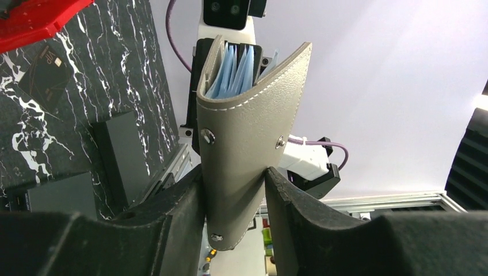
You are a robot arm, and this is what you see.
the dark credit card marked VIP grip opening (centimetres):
5.2
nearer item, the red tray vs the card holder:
card holder
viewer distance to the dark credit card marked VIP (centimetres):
32.8
